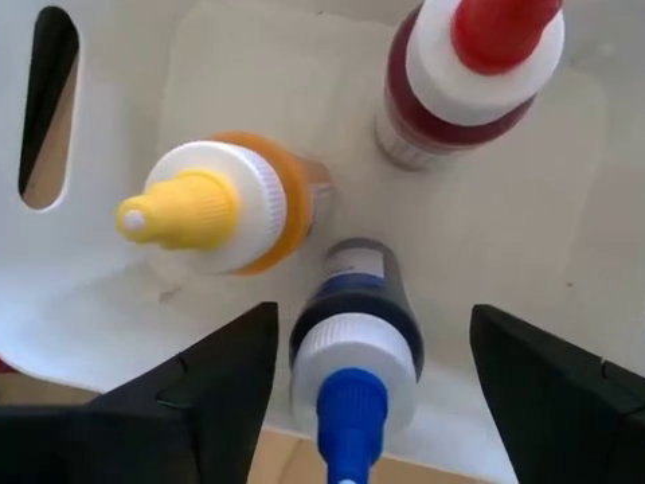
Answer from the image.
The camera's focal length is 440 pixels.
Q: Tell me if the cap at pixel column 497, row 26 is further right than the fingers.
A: Yep.
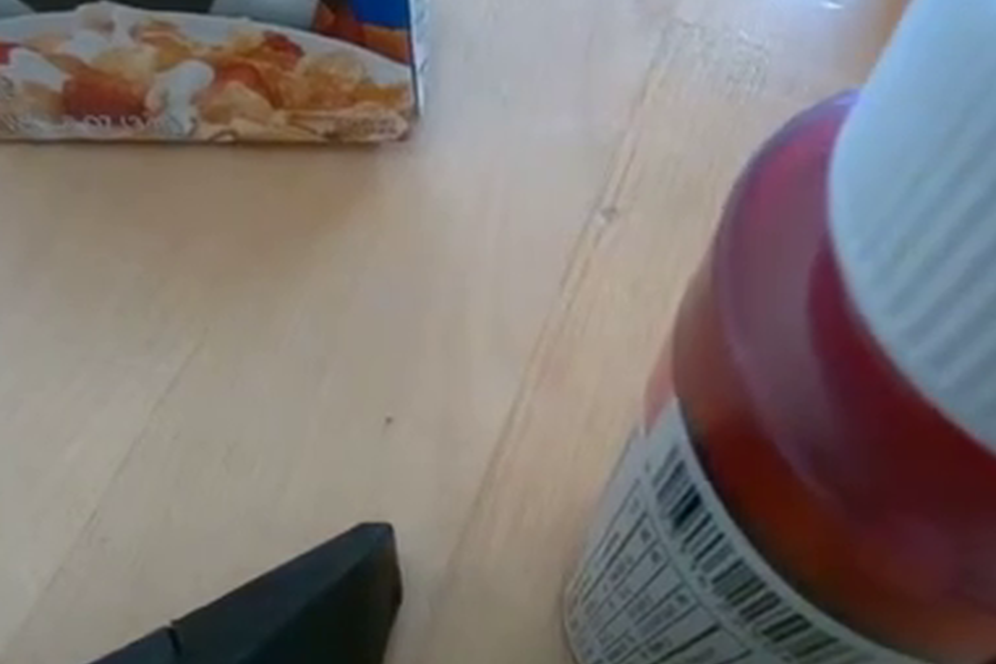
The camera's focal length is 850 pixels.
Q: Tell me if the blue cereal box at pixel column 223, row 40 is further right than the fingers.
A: Nope.
